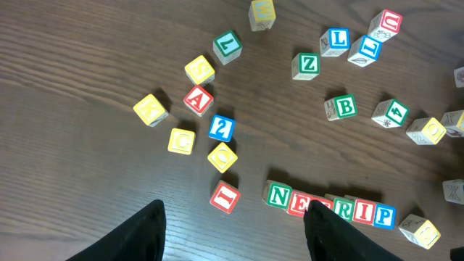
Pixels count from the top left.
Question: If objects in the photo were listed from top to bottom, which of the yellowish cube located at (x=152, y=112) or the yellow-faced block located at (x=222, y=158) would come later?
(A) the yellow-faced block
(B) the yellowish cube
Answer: (A) the yellow-faced block

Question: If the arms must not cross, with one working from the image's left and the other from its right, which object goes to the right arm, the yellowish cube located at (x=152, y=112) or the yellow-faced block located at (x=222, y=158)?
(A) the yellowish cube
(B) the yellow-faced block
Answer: (B) the yellow-faced block

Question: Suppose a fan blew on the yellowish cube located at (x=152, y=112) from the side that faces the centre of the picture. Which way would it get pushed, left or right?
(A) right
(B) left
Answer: (B) left

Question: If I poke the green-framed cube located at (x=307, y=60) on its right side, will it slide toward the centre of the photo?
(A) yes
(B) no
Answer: (A) yes

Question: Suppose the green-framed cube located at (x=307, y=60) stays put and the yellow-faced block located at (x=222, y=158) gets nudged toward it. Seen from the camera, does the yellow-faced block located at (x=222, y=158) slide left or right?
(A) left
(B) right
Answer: (B) right

